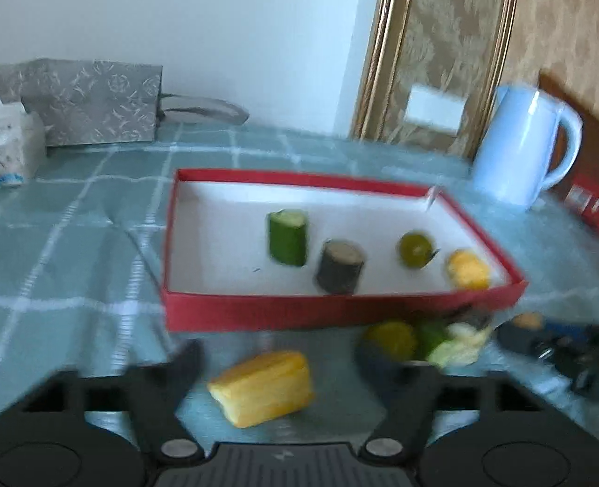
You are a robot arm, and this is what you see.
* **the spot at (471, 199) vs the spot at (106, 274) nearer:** the spot at (106, 274)
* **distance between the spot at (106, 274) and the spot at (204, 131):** 391 millimetres
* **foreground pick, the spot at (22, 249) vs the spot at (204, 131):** the spot at (22, 249)
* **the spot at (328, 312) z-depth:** 219 millimetres
